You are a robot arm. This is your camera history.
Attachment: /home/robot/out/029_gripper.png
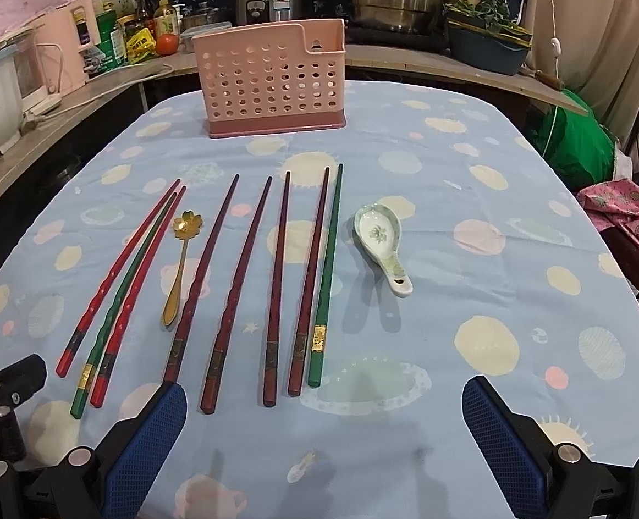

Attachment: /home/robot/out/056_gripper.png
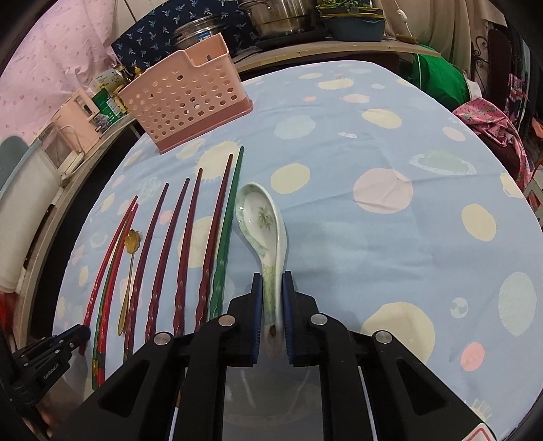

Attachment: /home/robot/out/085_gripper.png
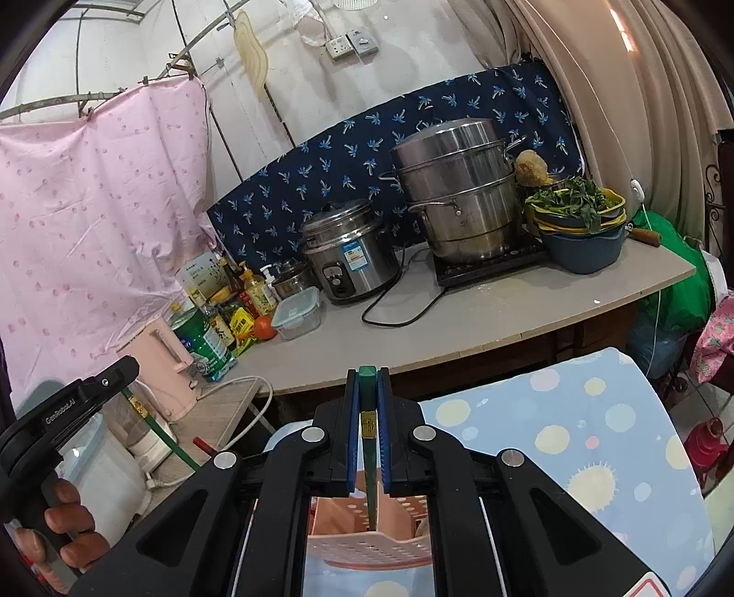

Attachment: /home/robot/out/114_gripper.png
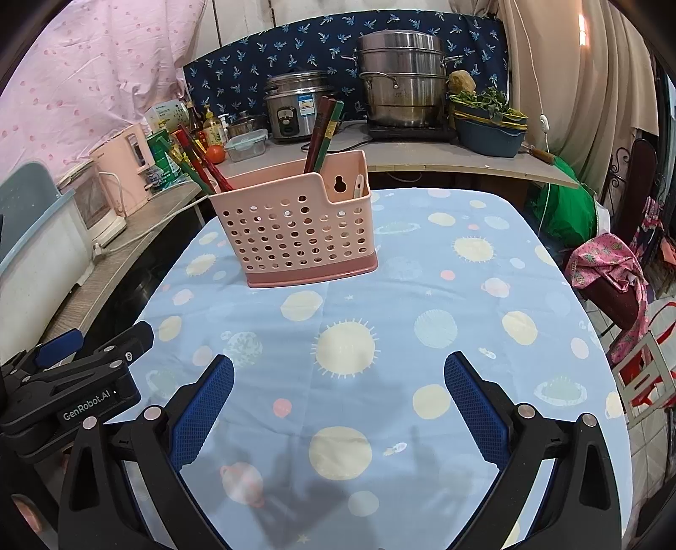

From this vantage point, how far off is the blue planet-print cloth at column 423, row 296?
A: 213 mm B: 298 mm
B
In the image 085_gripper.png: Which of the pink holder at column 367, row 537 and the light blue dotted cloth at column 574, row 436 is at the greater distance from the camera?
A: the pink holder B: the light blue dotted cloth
B
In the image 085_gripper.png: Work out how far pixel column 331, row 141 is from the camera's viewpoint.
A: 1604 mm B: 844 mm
B
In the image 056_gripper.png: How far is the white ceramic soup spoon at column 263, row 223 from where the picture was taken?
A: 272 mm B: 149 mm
B
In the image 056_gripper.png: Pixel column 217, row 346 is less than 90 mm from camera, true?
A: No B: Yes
B
